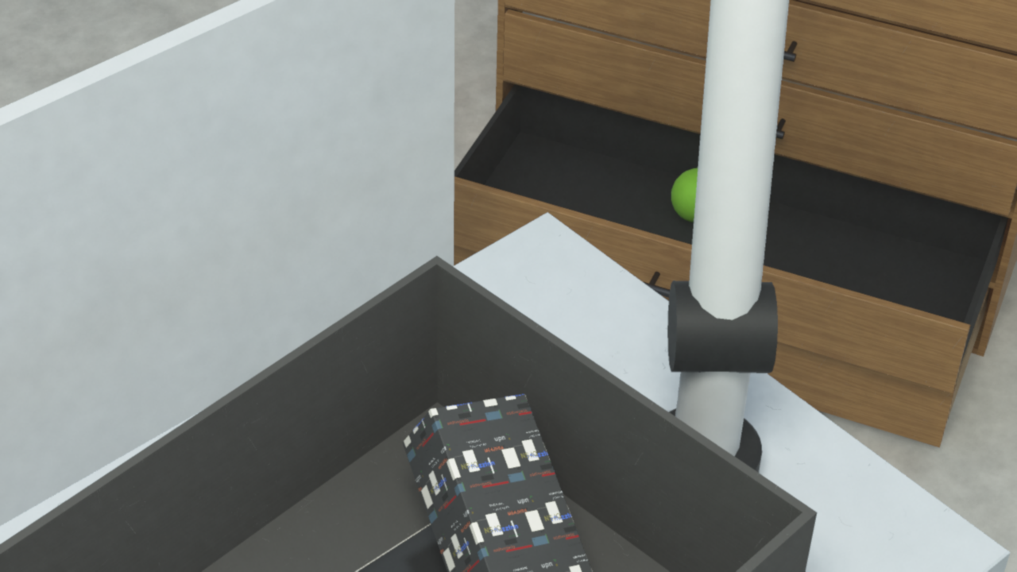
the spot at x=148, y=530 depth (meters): 1.51
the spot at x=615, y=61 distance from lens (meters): 2.66
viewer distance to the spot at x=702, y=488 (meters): 1.51
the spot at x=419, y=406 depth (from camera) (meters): 1.72
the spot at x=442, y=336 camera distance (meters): 1.68
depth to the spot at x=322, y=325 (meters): 2.05
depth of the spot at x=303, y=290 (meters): 2.00
